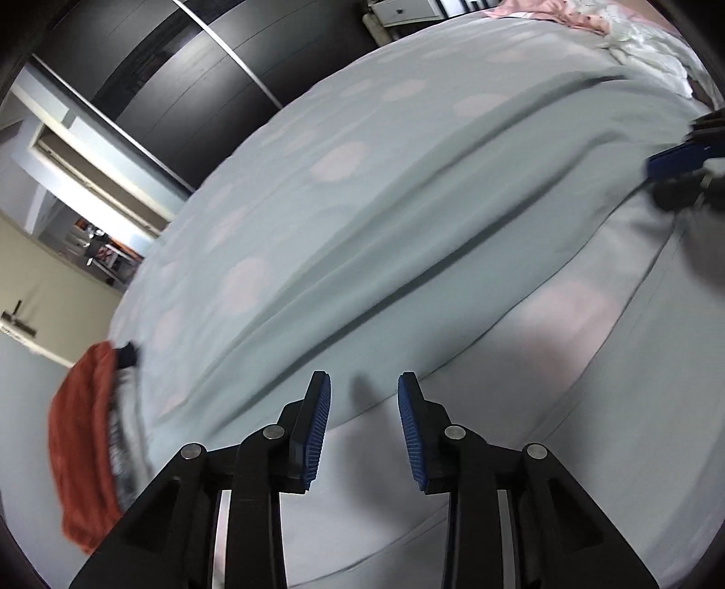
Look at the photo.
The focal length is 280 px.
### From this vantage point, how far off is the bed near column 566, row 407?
11.0 cm

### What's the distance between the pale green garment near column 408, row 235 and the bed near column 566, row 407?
15.4 cm

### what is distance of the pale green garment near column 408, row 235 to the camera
19.7 cm

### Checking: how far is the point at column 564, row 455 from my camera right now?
10.0 cm

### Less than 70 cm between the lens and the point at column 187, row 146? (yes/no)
no

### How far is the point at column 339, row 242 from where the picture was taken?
23.1 cm

